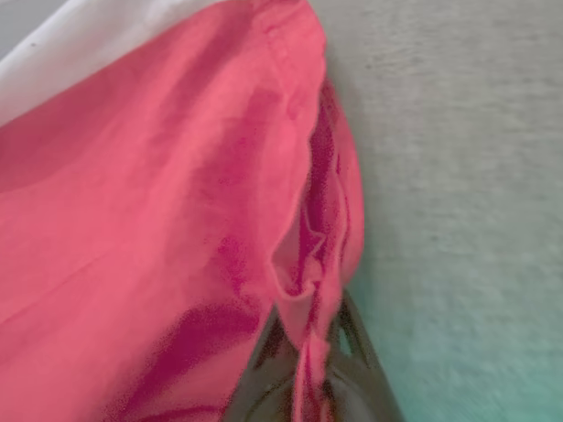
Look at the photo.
distance the surface at [239, 62] to the surface at [101, 35]: 0.07 meters
estimated depth of the surface at [99, 225]: 0.16 meters
camera-to-surface at [101, 35] distance: 0.21 meters
nearer of the surface at [550, 257] and the surface at [480, 125]: the surface at [550, 257]
spatial distance the surface at [534, 35] to the surface at [550, 257]: 0.07 meters
